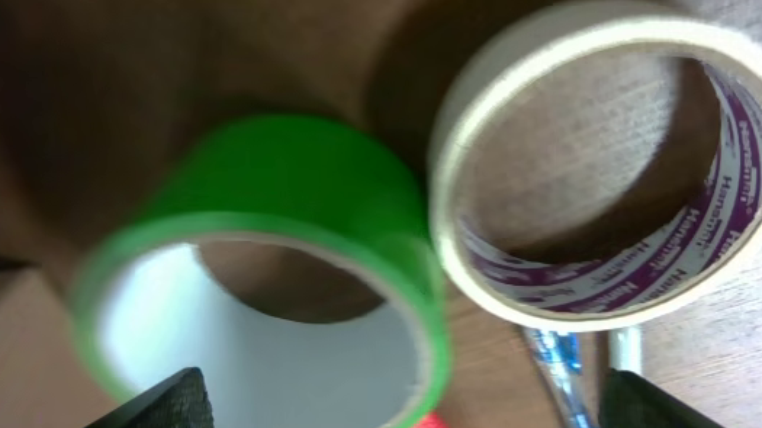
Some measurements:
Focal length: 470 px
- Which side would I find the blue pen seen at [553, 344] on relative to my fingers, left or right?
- right
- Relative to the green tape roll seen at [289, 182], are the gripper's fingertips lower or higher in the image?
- lower
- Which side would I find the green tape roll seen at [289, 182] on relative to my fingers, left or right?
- left
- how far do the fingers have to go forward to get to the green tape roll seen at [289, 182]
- 20 millimetres
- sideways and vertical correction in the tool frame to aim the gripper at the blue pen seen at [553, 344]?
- right by 52 millimetres / down by 42 millimetres
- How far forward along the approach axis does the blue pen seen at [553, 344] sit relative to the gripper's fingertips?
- 66 millimetres
